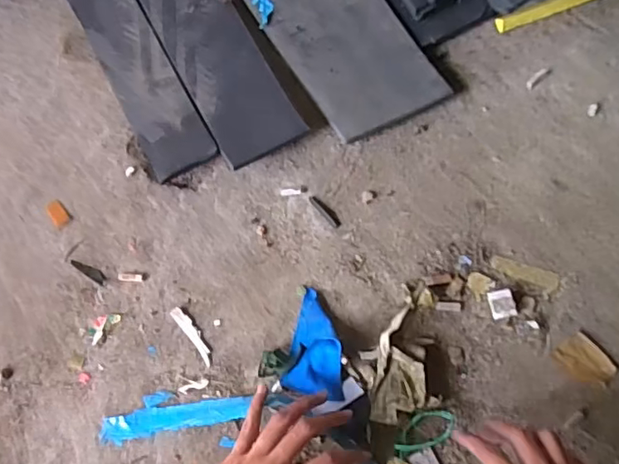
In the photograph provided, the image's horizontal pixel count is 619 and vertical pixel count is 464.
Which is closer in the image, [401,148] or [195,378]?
[195,378]

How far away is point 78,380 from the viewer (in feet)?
1.607

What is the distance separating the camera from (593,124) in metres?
0.581

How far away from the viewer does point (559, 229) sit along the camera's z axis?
0.545m

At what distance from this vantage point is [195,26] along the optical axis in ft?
1.932

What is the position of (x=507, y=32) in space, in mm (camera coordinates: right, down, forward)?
(198, -197, 617)

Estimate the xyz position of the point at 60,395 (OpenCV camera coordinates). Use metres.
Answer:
(-0.223, 0.147, 0.484)

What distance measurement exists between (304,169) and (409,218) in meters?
0.111

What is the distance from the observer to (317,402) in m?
0.456

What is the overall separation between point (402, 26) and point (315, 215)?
21.2cm

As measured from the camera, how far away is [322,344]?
1.588 ft

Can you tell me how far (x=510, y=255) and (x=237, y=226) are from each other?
255mm

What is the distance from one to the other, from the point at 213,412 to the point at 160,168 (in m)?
0.233

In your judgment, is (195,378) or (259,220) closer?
(195,378)

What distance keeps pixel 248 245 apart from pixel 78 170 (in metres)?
0.185

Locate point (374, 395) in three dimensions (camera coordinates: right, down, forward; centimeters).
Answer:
(5.6, 14.4, 48.7)

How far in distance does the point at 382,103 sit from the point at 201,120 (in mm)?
173

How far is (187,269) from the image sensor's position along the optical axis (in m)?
0.526

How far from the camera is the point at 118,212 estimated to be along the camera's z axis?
54.6 centimetres

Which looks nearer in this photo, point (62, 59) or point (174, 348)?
point (174, 348)

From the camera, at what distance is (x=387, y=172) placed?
0.561 m
